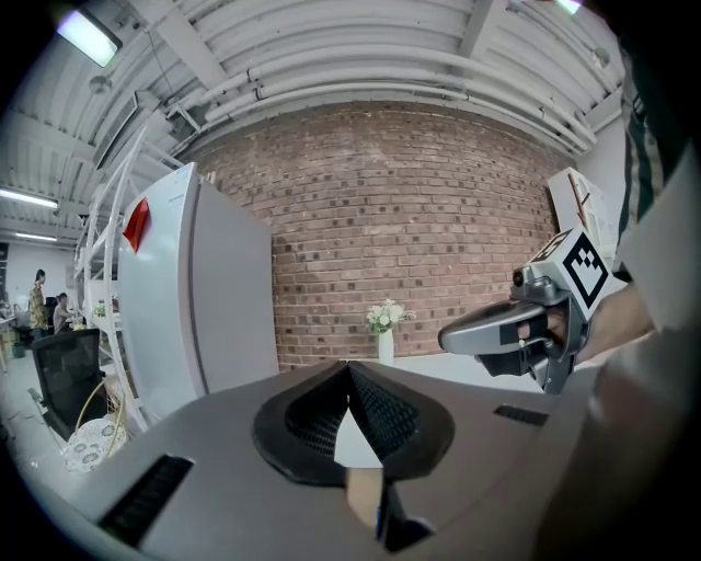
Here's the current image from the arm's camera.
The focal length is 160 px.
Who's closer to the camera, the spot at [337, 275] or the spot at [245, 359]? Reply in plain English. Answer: When the spot at [337, 275] and the spot at [245, 359] are compared by distance to the camera, the closer is the spot at [245, 359].
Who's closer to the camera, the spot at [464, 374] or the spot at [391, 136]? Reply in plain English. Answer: When the spot at [464, 374] and the spot at [391, 136] are compared by distance to the camera, the closer is the spot at [464, 374].
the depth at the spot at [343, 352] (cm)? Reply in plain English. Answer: The distance from the camera to the spot at [343, 352] is 89.2cm.
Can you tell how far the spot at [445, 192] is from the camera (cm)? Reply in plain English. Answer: The photo places the spot at [445, 192] at a depth of 86.0cm.
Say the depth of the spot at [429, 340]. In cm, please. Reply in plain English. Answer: The distance between the lens and the spot at [429, 340] is 85.7cm.
